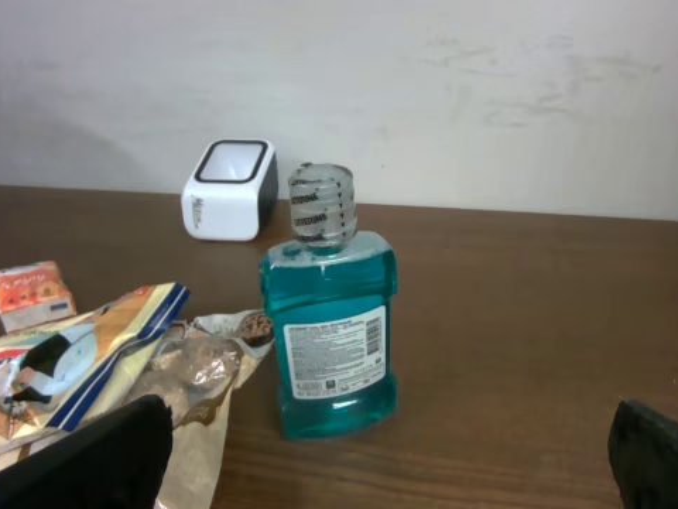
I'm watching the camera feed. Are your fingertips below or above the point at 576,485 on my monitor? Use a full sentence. In the camera image, the fingertips are above the point at 576,485.
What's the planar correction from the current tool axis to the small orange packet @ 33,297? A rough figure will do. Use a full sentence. The alignment correction needed for the small orange packet @ 33,297 in the end effector's frame is 300 millimeters to the left and 120 millimeters down.
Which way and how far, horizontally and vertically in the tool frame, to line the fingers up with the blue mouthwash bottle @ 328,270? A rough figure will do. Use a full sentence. In the gripper's own frame, pointing the fingers straight at the blue mouthwash bottle @ 328,270 calls for a shift of 32 millimeters to the left and 35 millimeters down.
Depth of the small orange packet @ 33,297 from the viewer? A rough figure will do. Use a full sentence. The distance from the camera to the small orange packet @ 33,297 is 381 millimeters.
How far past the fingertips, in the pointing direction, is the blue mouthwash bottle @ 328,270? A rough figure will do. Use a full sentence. The axial distance from the jaws to the blue mouthwash bottle @ 328,270 is 141 millimeters.
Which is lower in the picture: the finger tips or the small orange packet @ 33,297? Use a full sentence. In the picture, the finger tips appear lower than the small orange packet @ 33,297.
